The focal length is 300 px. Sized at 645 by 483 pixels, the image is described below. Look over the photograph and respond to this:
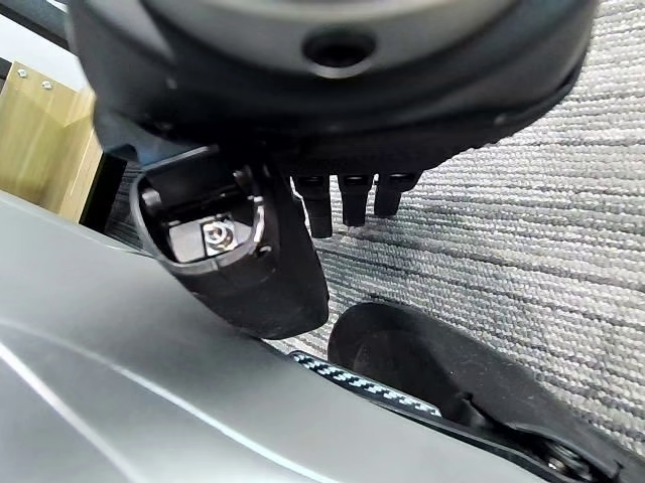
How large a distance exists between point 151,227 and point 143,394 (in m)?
0.036

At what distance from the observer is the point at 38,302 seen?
7.0 cm

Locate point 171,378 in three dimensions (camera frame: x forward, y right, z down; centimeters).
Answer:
(7.2, -3.5, 3.0)

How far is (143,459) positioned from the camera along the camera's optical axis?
56mm

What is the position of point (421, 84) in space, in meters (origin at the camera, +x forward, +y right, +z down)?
(0.050, 0.016, -0.027)

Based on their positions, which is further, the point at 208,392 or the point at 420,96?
the point at 208,392

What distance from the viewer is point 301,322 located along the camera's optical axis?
0.337 feet

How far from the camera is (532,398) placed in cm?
10.9

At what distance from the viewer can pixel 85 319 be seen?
7.2 cm

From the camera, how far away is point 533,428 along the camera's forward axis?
0.094 metres

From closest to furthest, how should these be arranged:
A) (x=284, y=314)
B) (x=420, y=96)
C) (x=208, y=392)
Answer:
(x=420, y=96) → (x=208, y=392) → (x=284, y=314)

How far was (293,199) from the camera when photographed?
82 millimetres

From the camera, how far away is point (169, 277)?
0.302 feet

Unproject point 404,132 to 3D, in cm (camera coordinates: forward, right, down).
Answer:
(6.1, 1.6, -2.3)

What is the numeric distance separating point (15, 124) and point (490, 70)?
620 mm

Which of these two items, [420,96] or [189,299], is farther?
[189,299]

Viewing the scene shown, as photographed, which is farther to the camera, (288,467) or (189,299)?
(189,299)

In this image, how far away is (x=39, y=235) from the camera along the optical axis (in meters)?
0.088

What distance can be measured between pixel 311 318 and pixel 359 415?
3.2 cm

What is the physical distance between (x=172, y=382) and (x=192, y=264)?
0.097 feet

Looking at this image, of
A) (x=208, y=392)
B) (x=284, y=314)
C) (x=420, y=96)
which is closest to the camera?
(x=420, y=96)

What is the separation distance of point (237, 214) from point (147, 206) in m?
0.019
